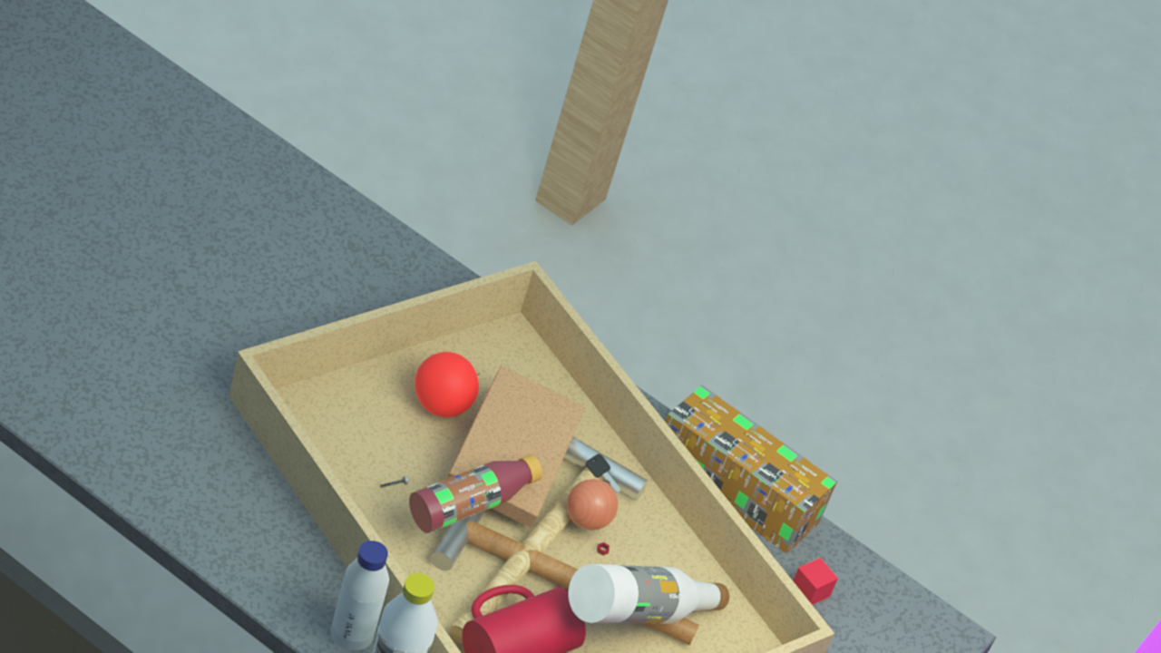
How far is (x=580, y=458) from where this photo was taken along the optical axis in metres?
3.070

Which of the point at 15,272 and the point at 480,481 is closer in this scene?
the point at 480,481

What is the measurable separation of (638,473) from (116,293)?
633 millimetres

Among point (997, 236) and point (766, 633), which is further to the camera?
point (997, 236)

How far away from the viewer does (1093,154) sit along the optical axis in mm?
5264

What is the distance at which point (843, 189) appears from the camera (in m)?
5.023

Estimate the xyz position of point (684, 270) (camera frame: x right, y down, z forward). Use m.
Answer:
(0.182, -0.098, 4.771)

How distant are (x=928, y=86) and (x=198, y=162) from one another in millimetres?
2315

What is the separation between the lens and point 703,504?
3026 millimetres

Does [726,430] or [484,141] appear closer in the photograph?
[726,430]

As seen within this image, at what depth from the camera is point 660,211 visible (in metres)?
4.865

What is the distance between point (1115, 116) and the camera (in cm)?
536.5

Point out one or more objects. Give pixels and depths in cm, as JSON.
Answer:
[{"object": "key", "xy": [600, 470], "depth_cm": 305.2}, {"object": "block", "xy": [815, 580], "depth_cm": 300.7}]

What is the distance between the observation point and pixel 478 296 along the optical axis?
10.390 ft

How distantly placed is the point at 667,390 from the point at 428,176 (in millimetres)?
605

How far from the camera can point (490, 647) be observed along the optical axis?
2.802 metres

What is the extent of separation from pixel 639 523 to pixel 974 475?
5.385ft

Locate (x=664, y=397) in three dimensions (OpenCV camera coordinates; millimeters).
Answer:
(140, 119, 4541)
